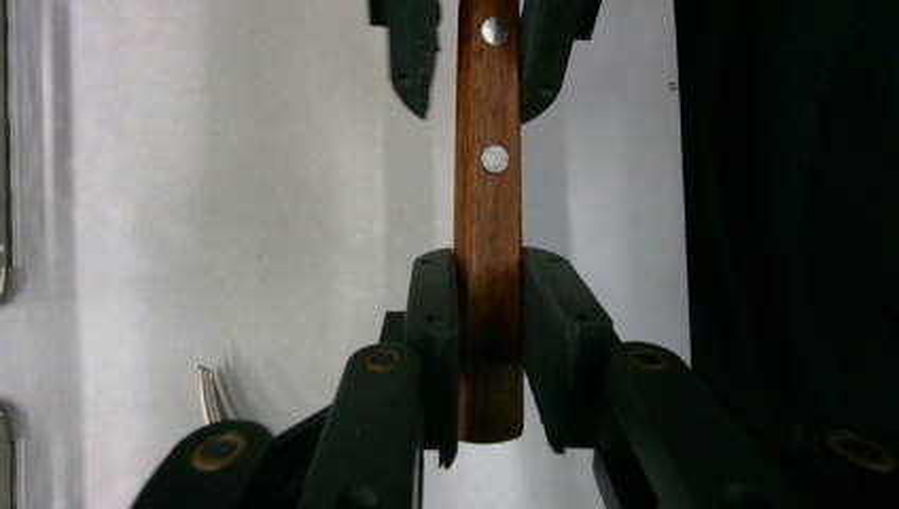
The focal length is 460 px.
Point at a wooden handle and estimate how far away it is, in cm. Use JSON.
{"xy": [488, 90], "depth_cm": 8.6}
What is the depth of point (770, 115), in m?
0.17
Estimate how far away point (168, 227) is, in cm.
16.6
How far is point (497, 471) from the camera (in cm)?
15.0
